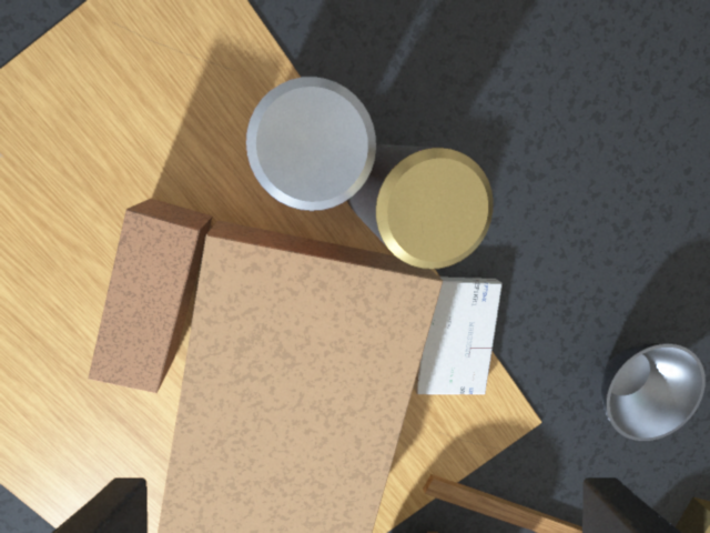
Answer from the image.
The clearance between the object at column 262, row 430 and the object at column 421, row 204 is 2.1 centimeters.
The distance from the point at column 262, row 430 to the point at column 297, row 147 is 20.0 centimeters.
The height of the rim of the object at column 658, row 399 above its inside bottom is 3.2 centimeters.
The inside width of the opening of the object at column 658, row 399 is 7.6 centimeters.
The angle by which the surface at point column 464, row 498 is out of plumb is 90 deg.
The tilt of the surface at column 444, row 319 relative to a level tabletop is 0 deg.
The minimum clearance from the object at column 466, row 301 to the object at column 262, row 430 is 0.6 centimeters.
